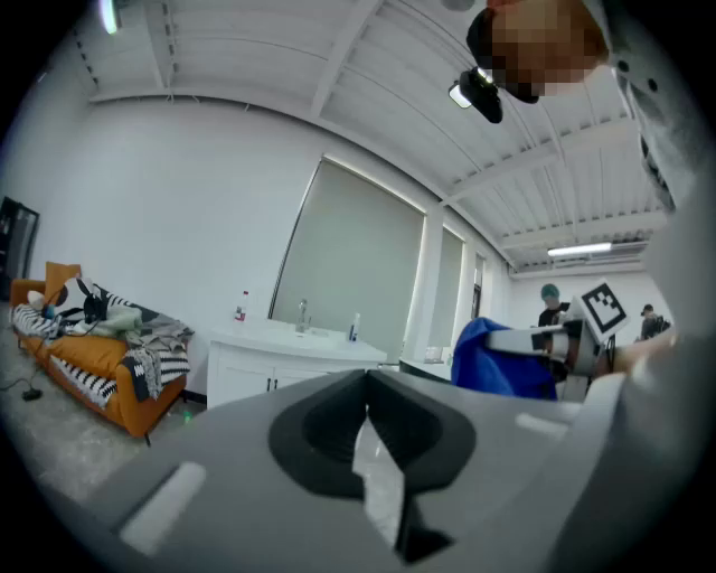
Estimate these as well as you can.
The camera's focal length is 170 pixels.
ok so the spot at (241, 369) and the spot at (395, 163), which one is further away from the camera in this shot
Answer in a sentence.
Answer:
The spot at (395, 163) sits farther back.
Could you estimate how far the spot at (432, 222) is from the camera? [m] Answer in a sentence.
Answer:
It's 2.11 metres away.
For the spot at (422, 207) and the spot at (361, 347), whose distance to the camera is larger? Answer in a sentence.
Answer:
That would be the spot at (422, 207).
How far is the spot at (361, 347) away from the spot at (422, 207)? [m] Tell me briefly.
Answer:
~2.00 metres
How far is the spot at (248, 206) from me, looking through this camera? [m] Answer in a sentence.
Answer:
I'd say 1.14 metres.
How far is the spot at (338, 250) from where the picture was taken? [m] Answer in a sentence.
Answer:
The camera is 1.64 metres from the spot at (338, 250).
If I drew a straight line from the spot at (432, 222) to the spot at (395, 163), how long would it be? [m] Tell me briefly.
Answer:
About 0.90 metres.
